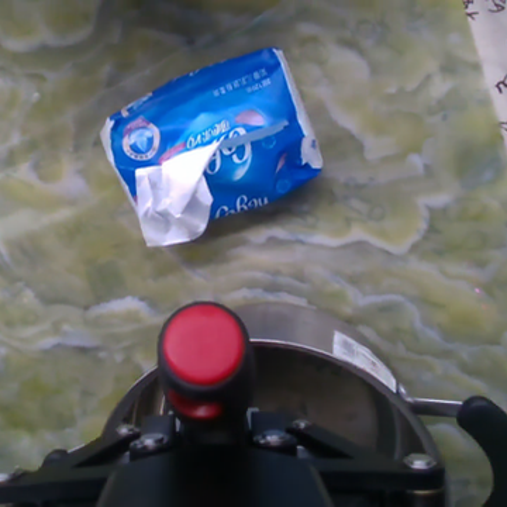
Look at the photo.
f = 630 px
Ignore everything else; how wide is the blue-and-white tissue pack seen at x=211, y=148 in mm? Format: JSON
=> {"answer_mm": 142}
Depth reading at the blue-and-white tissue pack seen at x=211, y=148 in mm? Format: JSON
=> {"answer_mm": 451}
